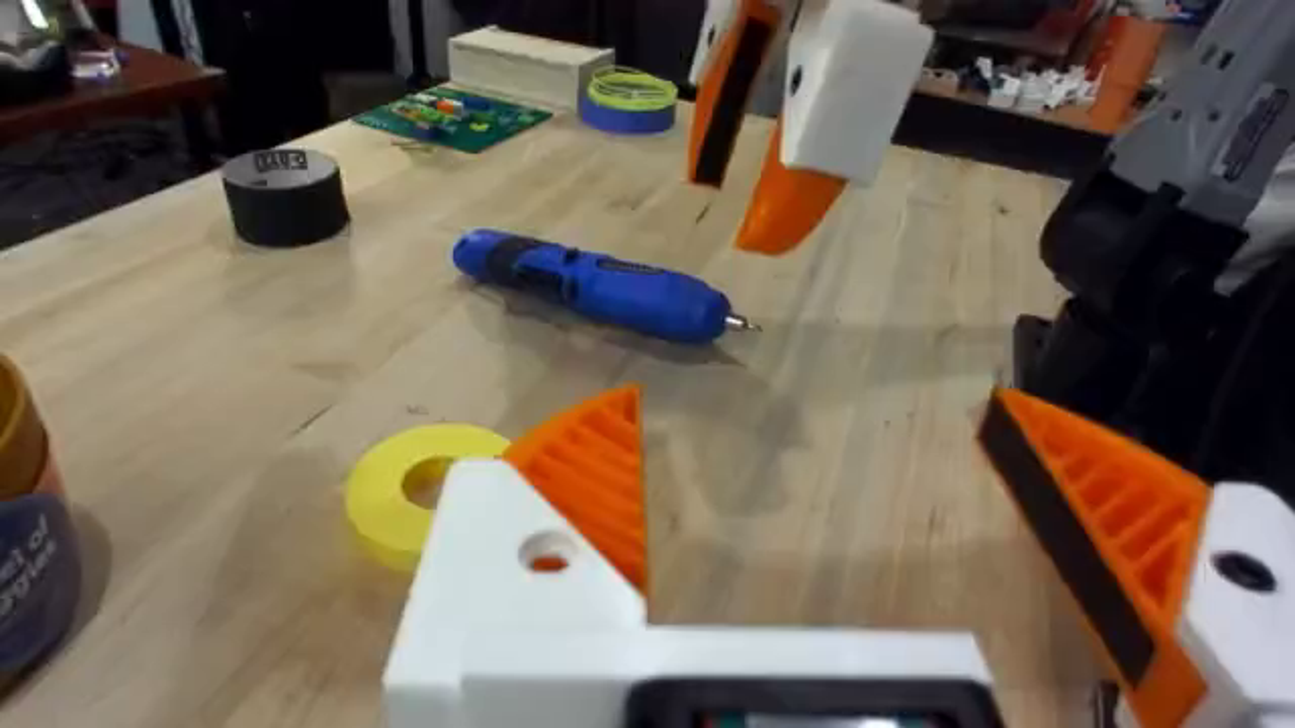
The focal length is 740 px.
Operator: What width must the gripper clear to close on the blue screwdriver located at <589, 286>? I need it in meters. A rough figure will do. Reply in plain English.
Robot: Width-wise, the blue screwdriver located at <589, 286> comes in at 0.05 m.
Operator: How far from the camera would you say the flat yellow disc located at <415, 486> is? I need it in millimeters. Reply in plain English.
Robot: The flat yellow disc located at <415, 486> lies at roughly 374 mm from the camera.
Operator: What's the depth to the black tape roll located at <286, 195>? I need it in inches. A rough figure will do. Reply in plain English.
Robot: The black tape roll located at <286, 195> appears at a camera distance of 22 in.
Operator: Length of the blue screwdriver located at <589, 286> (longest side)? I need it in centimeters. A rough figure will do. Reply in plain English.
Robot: From one end to the other, the blue screwdriver located at <589, 286> is roughly 22 cm.
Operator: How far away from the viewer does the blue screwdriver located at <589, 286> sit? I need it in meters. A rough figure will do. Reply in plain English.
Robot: The depth of the blue screwdriver located at <589, 286> is 0.50 m.
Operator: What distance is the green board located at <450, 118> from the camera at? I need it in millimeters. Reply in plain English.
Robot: The camera sees the green board located at <450, 118> at a depth of 826 mm.
